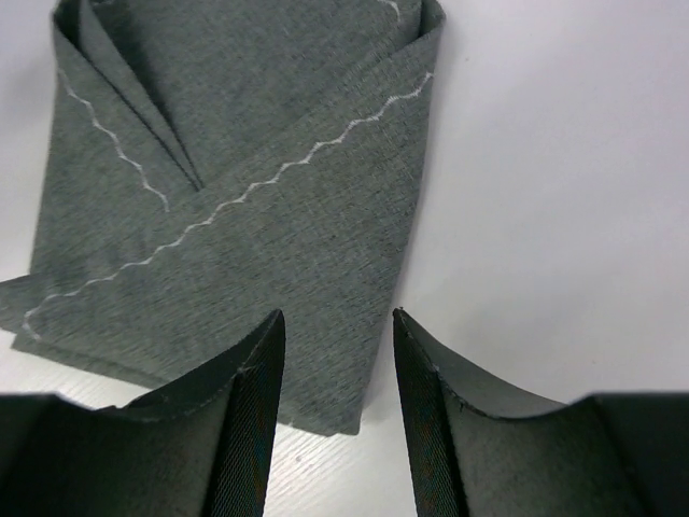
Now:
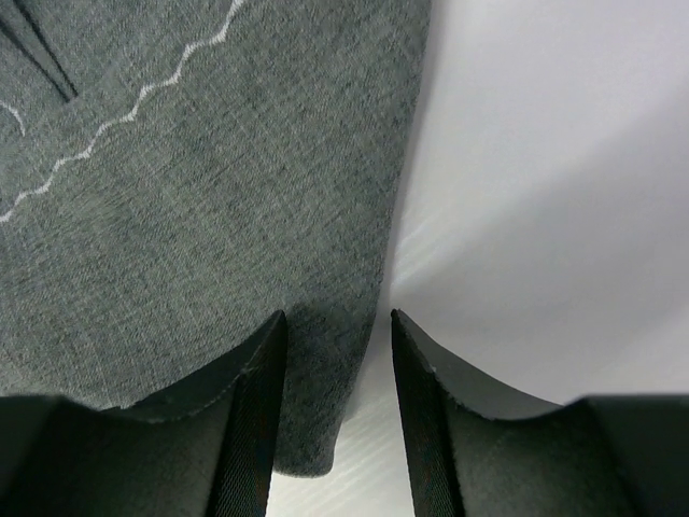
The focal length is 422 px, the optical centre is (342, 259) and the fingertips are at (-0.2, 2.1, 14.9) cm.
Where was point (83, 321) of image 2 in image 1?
[193, 329]
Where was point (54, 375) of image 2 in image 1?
[173, 365]
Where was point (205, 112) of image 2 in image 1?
[289, 200]
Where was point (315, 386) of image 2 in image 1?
[351, 376]
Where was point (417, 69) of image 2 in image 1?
[417, 185]
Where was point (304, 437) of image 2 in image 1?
[342, 408]
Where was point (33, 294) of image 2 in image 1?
[163, 310]
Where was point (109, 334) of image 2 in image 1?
[209, 338]
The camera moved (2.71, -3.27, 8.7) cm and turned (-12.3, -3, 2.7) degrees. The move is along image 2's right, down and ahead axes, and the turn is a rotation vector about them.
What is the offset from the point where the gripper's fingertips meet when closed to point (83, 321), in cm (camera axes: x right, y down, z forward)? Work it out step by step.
Same point in image 1: (193, 329)
Lens distortion: small
Without the rotation = (193, 329) rotated by (12.3, 3, -2.7) degrees = (221, 244)
Parallax in x = 221 - 83 = 138 px
Pixels from centre = 221 - 342 = -121 px
Depth = (focal length * move right - pixels from centre * move ahead) / parallax = (422 * 2.71 - (-121) * 8.7) / 138 = (1143.62 - (-1052.7)) / 138 = 2196.32 / 138 = 15.9 cm
Right of the camera ≈ -9.9 cm
Down from the camera ≈ 2.4 cm
Offset = (right, down, depth) - fingertips = (-9.9, 2.4, 15.9) - (-0.2, 2.1, 14.9) = (-9.7, 0.3, 1.0) cm
Would the fingertips close on that exact spot? no
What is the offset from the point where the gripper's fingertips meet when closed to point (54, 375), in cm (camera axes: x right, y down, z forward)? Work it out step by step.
Same point in image 1: (173, 365)
Lens distortion: small
Without the rotation = (173, 365) rotated by (12.3, 3, -2.7) degrees = (206, 278)
Parallax in x = 206 - 54 = 152 px
Pixels from centre = 206 - 342 = -136 px
Depth = (focal length * move right - pixels from centre * move ahead) / parallax = (422 * 2.71 - (-136) * 8.7) / 152 = (1143.62 - (-1183.2)) / 152 = 2326.82 / 152 = 15.3 cm
Right of the camera ≈ -10.6 cm
Down from the camera ≈ 4.3 cm
Offset = (right, down, depth) - fingertips = (-10.6, 4.3, 15.3) - (-0.2, 2.1, 14.9) = (-10.4, 2.2, 0.4) cm
Would the fingertips close on that exact spot? no
